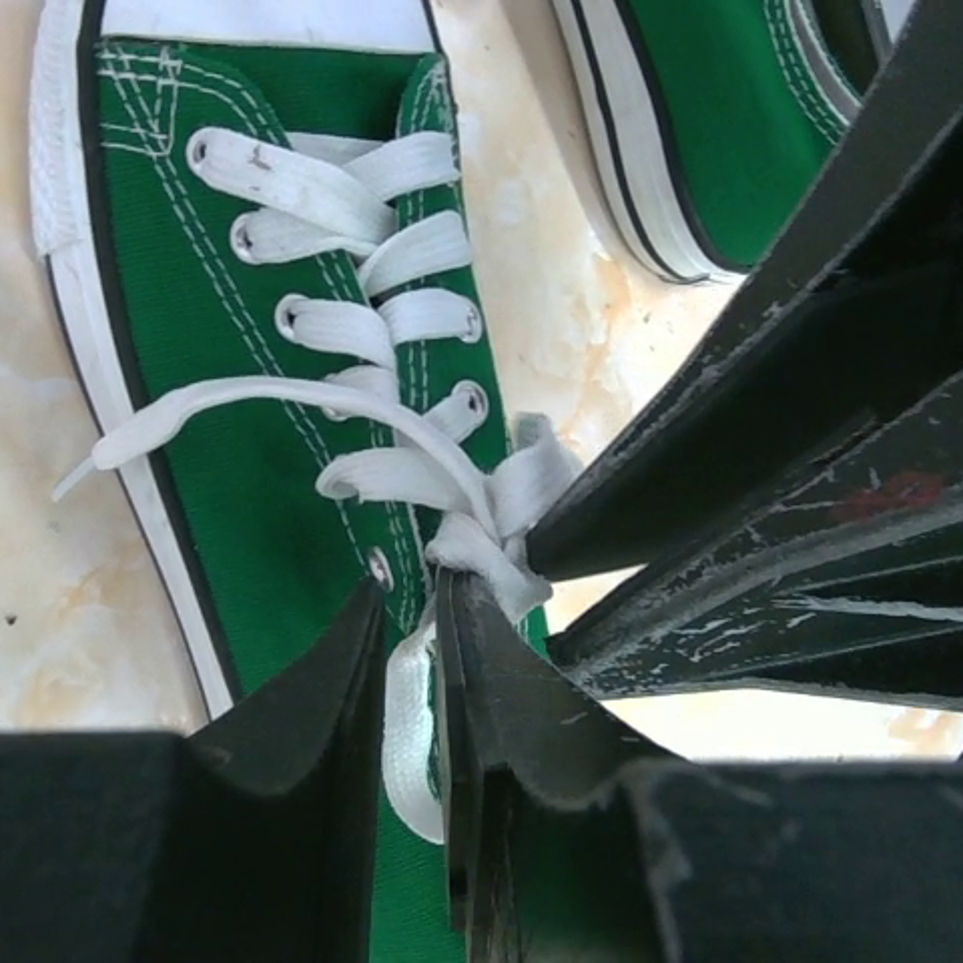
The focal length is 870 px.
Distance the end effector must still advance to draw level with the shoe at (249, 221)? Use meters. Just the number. 0.061
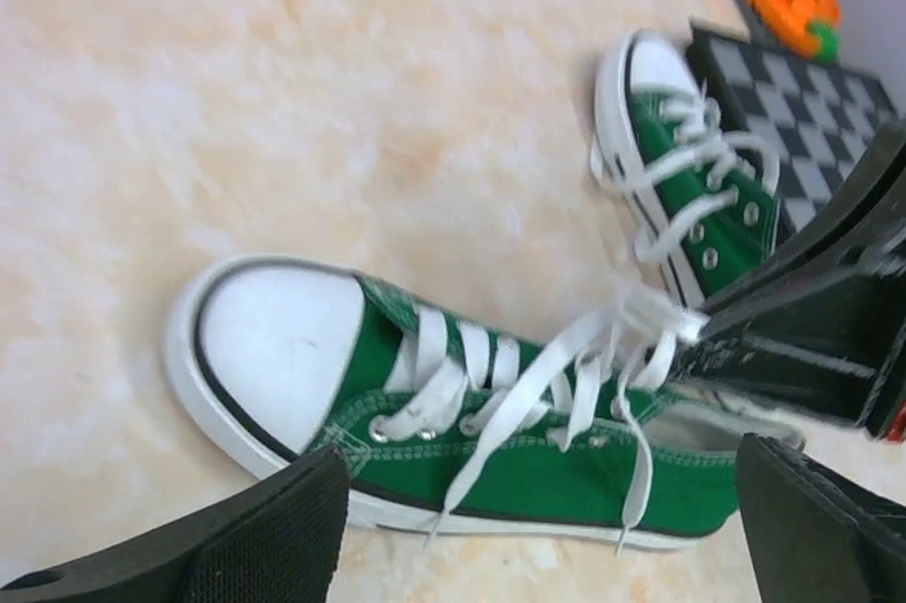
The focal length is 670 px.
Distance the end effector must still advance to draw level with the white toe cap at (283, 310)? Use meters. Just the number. 0.083
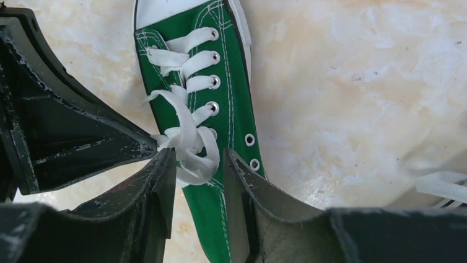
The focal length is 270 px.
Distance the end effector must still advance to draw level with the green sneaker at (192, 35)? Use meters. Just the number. 0.074
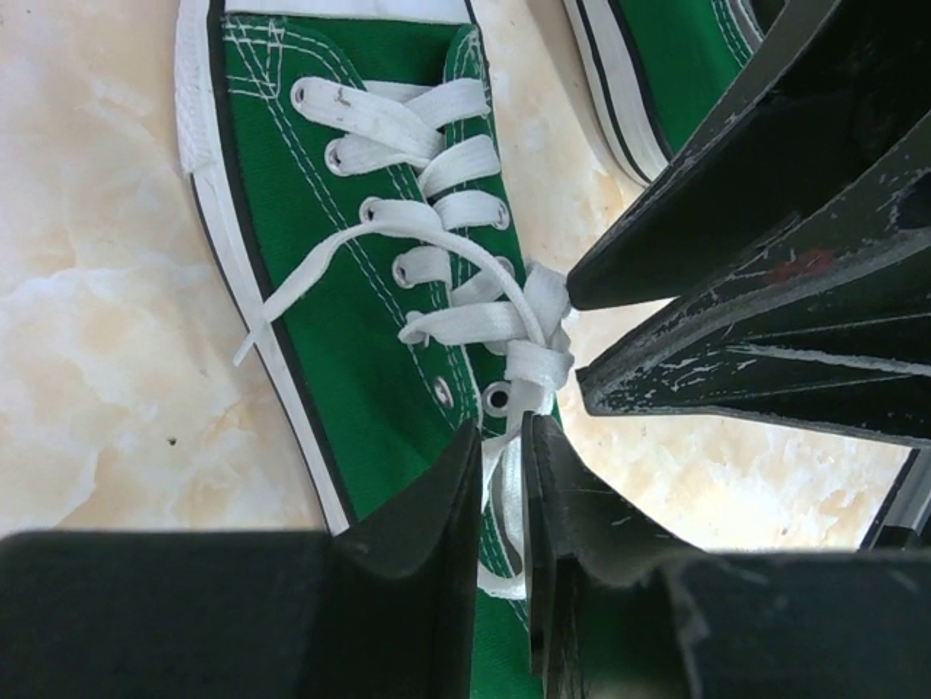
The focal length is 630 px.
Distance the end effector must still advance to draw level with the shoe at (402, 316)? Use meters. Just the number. 0.033
